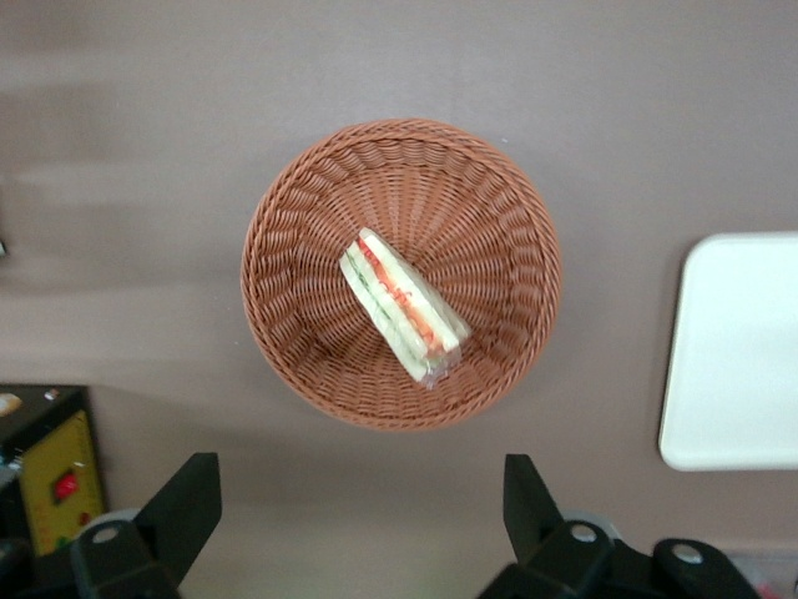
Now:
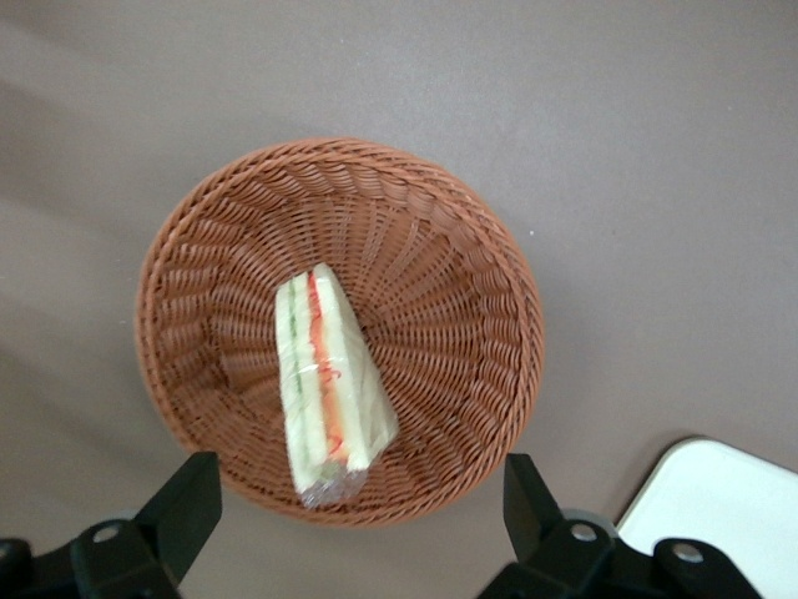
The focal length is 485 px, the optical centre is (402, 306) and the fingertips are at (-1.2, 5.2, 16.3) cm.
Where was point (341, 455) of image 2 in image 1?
[437, 342]
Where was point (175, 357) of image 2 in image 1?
[287, 345]
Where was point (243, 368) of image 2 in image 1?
[337, 336]
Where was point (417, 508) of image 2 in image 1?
[509, 381]
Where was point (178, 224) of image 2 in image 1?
[254, 242]
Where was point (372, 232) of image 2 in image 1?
[389, 191]
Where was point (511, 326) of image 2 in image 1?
[519, 211]
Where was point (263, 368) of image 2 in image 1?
[352, 329]
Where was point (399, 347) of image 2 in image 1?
[444, 267]
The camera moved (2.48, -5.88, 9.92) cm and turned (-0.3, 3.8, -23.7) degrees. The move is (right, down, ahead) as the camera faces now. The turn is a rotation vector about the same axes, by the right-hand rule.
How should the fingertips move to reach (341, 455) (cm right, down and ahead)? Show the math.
In image 1: (437, 342)
Lens distortion: small
Without the rotation = (437, 342) rotated by (0.3, -3.8, 23.7) degrees = (389, 344)
Shift in y = 344 − 455 = -111 px
Pixels from centre = 344 − 306 = 38 px
Depth = (focal length × move down − pixels from centre × move ahead) / shift = (485 × (-5.88) − 38 × 9.92) / (-111) = (-2851.8 − 376.96) / (-111) = -3228.76 / (-111) = 29.1 cm
Right of the camera = (x − centre x) × depth / focal length = (341 − 402) × 29.1 / 485 = -3.7 cm
Down from the camera = (y − centre y) × depth / focal length = (455 − 306) × 29.1 / 485 = 8.9 cm
From the fingertips = (right, down, depth) − fingertips = (-3.7, 8.9, 29.1) − (-1.2, 5.2, 16.3) = (-2.5, 3.7, 12.8) cm
Is that point where the fingertips would close? no
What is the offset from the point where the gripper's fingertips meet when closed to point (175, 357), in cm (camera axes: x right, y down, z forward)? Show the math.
In image 1: (287, 345)
Lens distortion: small
Without the rotation = (287, 345) rotated by (0.3, -3.8, 23.7) degrees = (248, 286)
Shift in x = 248 − 175 = 73 px
Pixels from centre = 248 − 402 = -154 px
Depth = (focal length × move right − pixels from centre × move ahead) / shift = (485 × 2.48 − (-154) × 9.92) / 73 = (1202.8 − (-1527.68)) / 73 = 2730.48 / 73 = 37.4 cm
Right of the camera = (x − centre x) × depth / focal length = (175 − 402) × 37.4 / 485 = -17.5 cm
Down from the camera = (y − centre y) × depth / focal length = (357 − 306) × 37.4 / 485 = 3.9 cm
From the fingertips = (right, down, depth) − fingertips = (-17.5, 3.9, 37.4) − (-1.2, 5.2, 16.3) = (-16.3, -1.3, 21.1) cm
Is that point where the fingertips would close? no
